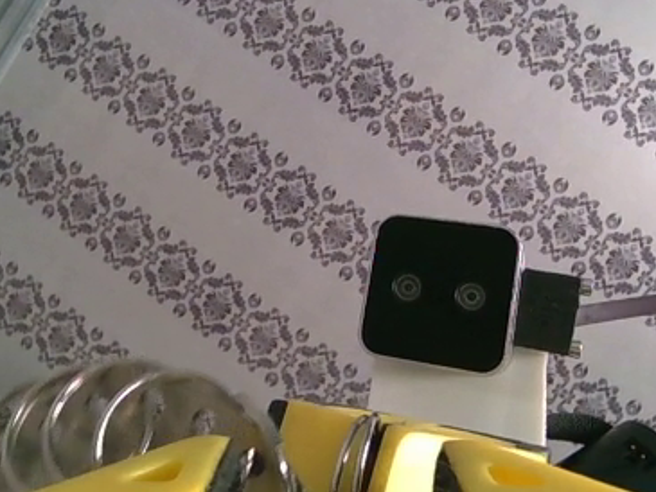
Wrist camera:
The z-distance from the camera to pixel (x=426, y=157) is 0.69 m.
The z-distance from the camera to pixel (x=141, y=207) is 0.74 m.
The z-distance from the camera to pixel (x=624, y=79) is 0.65 m.
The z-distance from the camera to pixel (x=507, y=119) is 0.67 m.
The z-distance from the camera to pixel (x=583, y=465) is 0.25 m.
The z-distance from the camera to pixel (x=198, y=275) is 0.73 m.
